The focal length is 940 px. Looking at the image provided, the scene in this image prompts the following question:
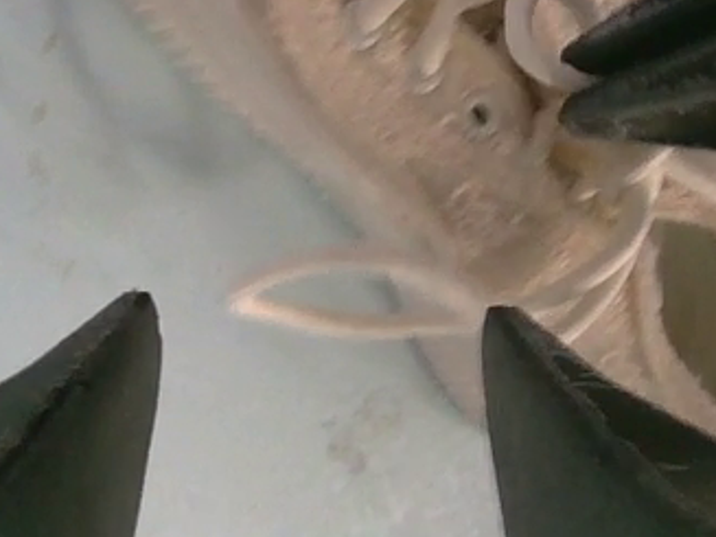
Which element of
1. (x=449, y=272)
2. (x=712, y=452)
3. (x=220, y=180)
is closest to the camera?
(x=712, y=452)

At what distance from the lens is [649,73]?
155mm

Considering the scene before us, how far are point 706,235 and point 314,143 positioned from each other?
9.9 centimetres

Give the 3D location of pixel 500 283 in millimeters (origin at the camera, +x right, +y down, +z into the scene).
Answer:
(29, 3, 194)

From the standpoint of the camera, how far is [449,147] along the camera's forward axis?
185 millimetres

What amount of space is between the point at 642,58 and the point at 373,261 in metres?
0.103

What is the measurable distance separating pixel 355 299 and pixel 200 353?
0.045 metres

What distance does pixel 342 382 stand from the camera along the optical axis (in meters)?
0.256

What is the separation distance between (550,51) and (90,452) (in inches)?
4.89

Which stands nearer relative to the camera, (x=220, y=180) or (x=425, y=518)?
(x=220, y=180)

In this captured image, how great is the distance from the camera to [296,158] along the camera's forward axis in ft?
0.735

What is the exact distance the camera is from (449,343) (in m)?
0.268

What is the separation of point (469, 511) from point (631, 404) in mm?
193

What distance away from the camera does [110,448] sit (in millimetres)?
119

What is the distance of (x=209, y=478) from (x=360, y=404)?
0.046 m

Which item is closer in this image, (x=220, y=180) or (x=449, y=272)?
(x=449, y=272)

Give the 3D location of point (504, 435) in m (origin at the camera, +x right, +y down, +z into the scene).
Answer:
(0.020, 0.022, 0.130)

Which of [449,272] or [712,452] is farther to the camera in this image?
[449,272]

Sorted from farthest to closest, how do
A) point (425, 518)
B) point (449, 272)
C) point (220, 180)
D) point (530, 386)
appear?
point (425, 518) > point (220, 180) > point (449, 272) > point (530, 386)

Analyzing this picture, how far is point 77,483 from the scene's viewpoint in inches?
4.07

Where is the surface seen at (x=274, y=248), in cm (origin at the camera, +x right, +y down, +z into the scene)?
(-2.1, -0.5, 23.7)

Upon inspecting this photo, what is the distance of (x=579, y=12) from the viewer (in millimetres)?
195

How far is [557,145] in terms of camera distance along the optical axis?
0.194m
